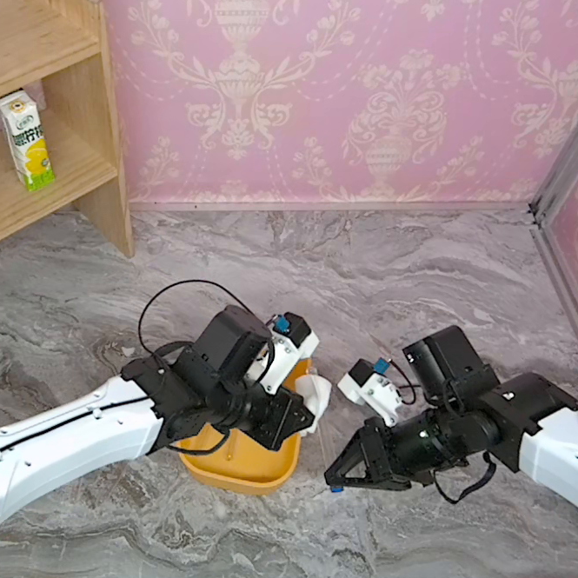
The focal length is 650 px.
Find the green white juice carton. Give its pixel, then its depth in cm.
(19, 115), 86.5 cm
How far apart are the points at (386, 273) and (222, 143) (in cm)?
37.0
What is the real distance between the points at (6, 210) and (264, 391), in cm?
47.0
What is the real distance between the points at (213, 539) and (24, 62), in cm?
65.8
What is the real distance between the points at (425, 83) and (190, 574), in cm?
82.3
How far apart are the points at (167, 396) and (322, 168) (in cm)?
71.9
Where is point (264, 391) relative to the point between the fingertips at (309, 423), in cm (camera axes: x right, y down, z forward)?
-6.3, -5.4, -7.5
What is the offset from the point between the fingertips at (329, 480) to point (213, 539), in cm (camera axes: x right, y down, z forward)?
-13.6, 10.8, 9.0
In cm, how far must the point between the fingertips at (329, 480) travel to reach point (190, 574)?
22.6
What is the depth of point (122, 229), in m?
1.095
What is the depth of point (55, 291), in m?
1.112
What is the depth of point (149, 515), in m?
0.868
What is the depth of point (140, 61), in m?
1.030
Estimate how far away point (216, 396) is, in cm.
67.3
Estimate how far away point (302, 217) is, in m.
1.217
